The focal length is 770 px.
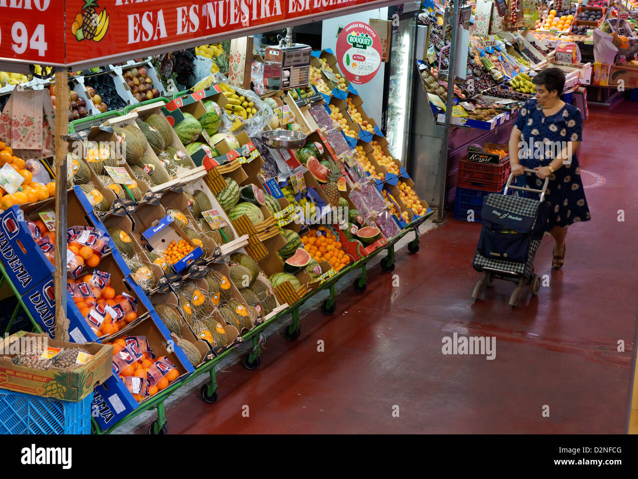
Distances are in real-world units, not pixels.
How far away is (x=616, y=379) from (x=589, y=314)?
1174 mm

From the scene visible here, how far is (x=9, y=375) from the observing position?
12.7 feet

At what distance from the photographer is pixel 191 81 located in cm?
707

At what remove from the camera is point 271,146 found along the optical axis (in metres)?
6.34

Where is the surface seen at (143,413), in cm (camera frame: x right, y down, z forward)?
(-116, 115, 512)

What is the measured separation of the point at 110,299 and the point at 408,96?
5.19 meters

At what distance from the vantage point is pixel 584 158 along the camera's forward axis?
39.6 feet

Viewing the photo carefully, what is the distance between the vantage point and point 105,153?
5.21 meters

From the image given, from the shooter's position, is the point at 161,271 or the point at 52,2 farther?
the point at 161,271

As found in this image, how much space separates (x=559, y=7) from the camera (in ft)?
50.8

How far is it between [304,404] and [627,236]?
5278 mm

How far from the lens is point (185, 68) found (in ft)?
22.9

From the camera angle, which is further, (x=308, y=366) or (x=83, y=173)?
(x=308, y=366)

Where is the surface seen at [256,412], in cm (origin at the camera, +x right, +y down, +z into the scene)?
(-42, 115, 517)

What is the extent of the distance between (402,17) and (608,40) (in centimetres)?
865

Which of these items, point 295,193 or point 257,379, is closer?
point 257,379

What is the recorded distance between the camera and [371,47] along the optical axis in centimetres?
748

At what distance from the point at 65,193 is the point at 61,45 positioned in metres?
0.80

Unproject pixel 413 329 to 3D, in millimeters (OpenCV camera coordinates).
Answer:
(793, 757, 6513)

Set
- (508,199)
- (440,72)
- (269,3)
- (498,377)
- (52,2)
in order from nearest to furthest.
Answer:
(52,2) < (269,3) < (498,377) < (508,199) < (440,72)

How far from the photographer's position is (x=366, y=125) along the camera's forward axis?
8241 mm

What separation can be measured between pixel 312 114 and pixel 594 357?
3.39 meters

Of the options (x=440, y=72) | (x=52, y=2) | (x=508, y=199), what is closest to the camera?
(x=52, y=2)
